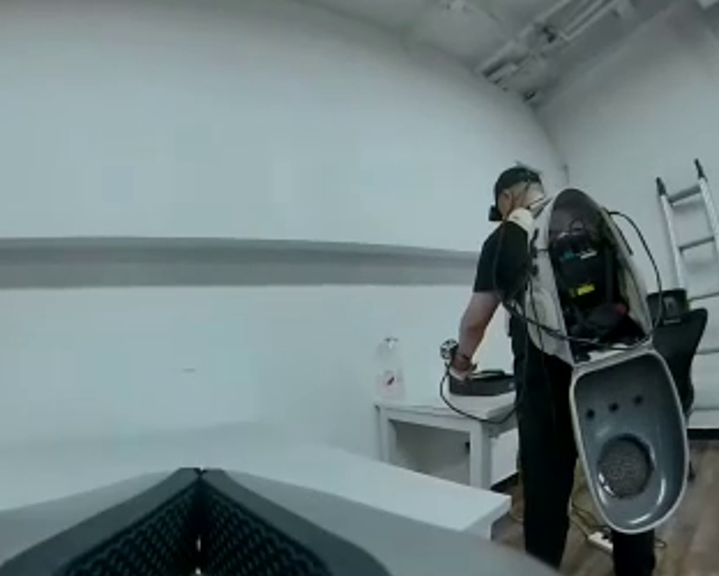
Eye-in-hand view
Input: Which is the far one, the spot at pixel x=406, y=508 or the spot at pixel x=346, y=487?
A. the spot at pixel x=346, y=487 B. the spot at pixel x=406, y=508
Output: A
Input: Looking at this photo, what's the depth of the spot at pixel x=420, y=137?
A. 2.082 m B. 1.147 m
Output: A
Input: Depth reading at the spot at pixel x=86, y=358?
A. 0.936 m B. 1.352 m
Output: A
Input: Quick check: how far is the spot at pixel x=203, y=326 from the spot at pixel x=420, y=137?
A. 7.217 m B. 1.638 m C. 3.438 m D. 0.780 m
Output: B
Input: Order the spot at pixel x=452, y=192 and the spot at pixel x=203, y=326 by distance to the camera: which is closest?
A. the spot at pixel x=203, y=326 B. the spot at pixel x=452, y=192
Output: A
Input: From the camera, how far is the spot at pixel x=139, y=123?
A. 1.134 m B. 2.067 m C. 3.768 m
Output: A
